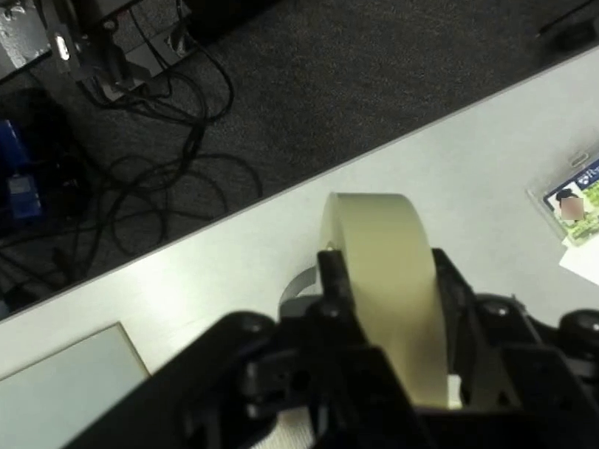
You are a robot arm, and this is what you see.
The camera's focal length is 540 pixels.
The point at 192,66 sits 47.5 in from the camera.
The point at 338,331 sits 4.7 in from the camera.
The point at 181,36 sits 43.9 in from the camera.
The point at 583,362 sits 4.6 in from the camera.
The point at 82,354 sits 20.2 in from the camera.
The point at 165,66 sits 44.5 in from the camera.
